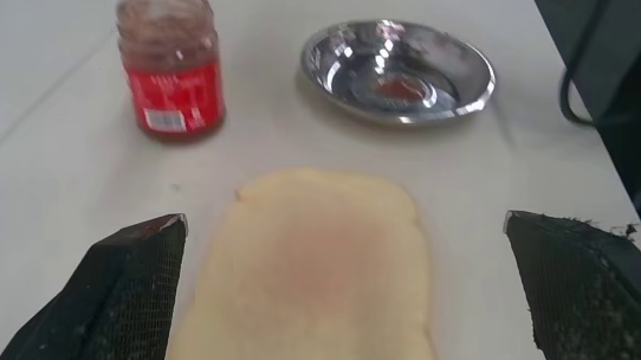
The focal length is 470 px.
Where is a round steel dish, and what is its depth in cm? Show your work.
Location: (399, 74)
Endpoints: (304, 72), (493, 72)
Size in pixels = 493 − 304 = 189 px
True size ≈ 13.4 cm
Distance from the camera = focal length × true size ÷ size in pixels = 470 × 13.4 ÷ 189 = 33.3 cm
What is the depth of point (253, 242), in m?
0.226
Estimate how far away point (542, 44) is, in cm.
41.3
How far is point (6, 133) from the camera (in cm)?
30.3
